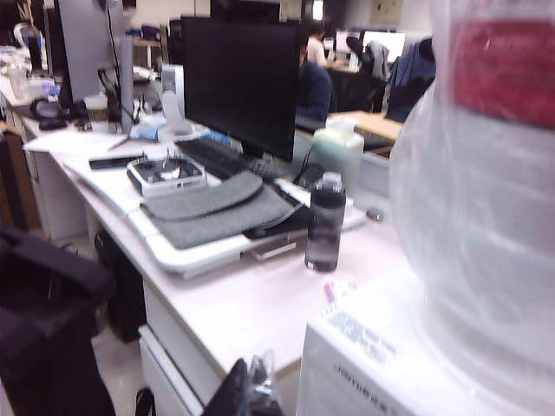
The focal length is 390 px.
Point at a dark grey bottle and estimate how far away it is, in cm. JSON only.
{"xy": [325, 223], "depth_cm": 77.4}
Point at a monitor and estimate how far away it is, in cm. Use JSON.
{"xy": [244, 82], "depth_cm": 106.2}
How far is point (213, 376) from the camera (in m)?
0.649
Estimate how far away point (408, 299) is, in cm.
41.7
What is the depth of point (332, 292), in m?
0.749
